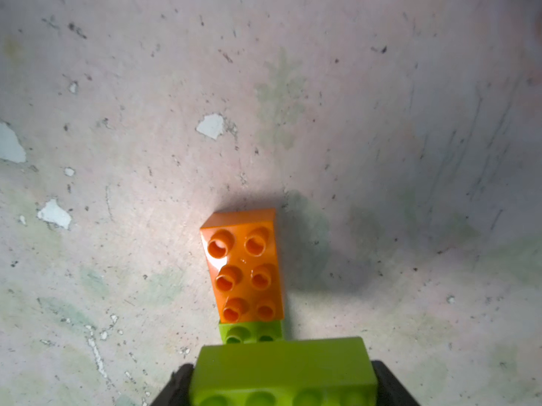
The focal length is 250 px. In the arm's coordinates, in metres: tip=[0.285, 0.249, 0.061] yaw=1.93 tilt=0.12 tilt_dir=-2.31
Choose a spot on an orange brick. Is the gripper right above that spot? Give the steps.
Orange brick: at (236, 235)
Where the gripper would land: (277, 371)
Gap right in the picture ≈ -0.018 m
Gap up in the picture ≈ 0.042 m
Picture right, in the arm's axes = (cos(yaw), sin(yaw)) = (cos(1.93), sin(1.93)) = (-0.352, 0.936)
Picture up, in the arm's axes = (-sin(yaw), cos(yaw)) = (-0.936, -0.352)
Move = gap right · picture right + gap up · picture up = -0.018 · (-0.352, 0.936) + 0.042 · (-0.936, -0.352) = (-0.033, -0.032) m
New position = tip + move = (0.285, 0.249) + (-0.033, -0.032) = (0.252, 0.217) m
Distance to move = √((-0.033)² + (-0.032)²) = 0.046 m
Lined up (within 0.02 m)? 0.046 ≥ 0.02, so no
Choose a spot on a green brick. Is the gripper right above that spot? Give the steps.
Green brick: at (271, 393)
Where the gripper would land: (277, 371)
Gap right in the picture ≈ -0.001 m
Gap up in the picture ≈ 0.012 m (as if seen from straight overhead; perspective puts the point's pixel below the landing spot)
Picture right, in the arm's axes = (cos(yaw), sin(yaw)) = (cos(1.93), sin(1.93)) = (-0.352, 0.936)
Picture up, in the arm's axes = (-sin(yaw), cos(yaw)) = (-0.936, -0.352)
Move = gap right · picture right + gap up · picture up = -0.001 · (-0.352, 0.936) + 0.012 · (-0.936, -0.352) = (-0.011, -0.005) m
New position = tip + move = (0.285, 0.249) + (-0.011, -0.005) = (0.274, 0.244) m
Distance to move = √((-0.011)² + (-0.005)²) = 0.012 m
Lined up (within 0.02 m)? 0.012 < 0.02, so yes
